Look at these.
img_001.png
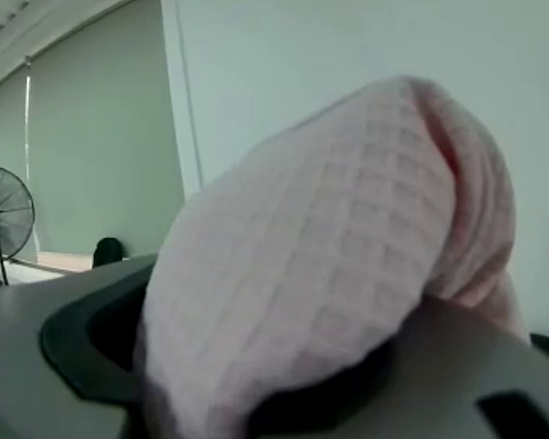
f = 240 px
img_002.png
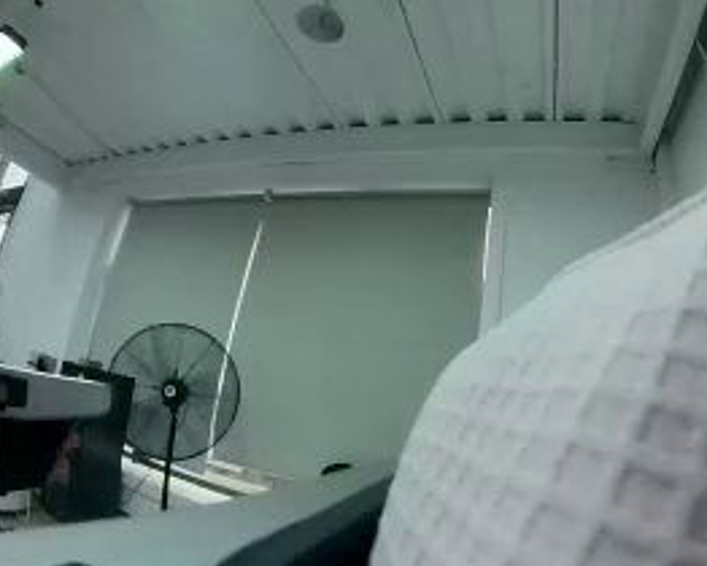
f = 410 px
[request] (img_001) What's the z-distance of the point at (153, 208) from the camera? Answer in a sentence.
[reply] The range from the camera to the point at (153, 208) is 133.6 centimeters.
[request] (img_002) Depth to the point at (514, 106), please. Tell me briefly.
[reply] The point at (514, 106) sits 201.6 centimeters from the camera.
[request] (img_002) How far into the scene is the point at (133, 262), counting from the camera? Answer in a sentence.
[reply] Looking through the camera, the point at (133, 262) is about 356.3 centimeters away.
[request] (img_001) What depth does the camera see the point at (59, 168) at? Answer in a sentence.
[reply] In camera coordinates, the point at (59, 168) has a depth of 134.4 centimeters.
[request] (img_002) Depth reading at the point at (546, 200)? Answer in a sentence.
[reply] Looking through the camera, the point at (546, 200) is about 199.4 centimeters away.
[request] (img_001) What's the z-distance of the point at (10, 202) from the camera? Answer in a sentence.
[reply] The camera sees the point at (10, 202) at a depth of 115.9 centimeters.
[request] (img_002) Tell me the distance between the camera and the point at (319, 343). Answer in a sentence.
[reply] The image puts the point at (319, 343) at a depth of 254.8 centimeters.
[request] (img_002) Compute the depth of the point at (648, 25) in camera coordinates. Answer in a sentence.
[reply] The distance from the camera to the point at (648, 25) is 123.7 centimeters.
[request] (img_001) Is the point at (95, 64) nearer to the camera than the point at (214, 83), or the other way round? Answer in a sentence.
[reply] Between the point at (214, 83) and the point at (95, 64), the lens is nearest to the point at (214, 83).
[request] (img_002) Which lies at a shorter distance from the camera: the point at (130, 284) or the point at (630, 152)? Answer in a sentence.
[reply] Of the point at (130, 284) and the point at (630, 152), the camera is closer to the point at (630, 152).
